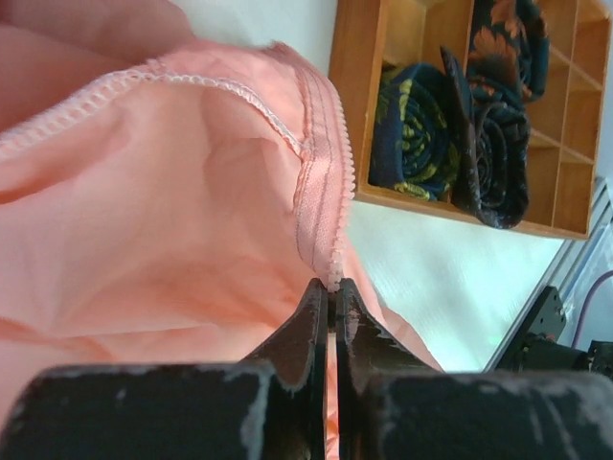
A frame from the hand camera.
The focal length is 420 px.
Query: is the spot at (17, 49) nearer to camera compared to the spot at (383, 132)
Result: yes
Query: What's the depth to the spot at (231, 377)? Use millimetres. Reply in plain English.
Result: I'd say 34 millimetres.
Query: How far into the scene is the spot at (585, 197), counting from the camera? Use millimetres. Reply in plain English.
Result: About 439 millimetres.
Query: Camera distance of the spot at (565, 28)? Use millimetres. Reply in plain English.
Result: The depth is 401 millimetres.
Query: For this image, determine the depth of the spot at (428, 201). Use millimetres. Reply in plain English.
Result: Looks like 289 millimetres.
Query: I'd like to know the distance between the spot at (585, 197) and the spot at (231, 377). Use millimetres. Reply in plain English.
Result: About 518 millimetres.
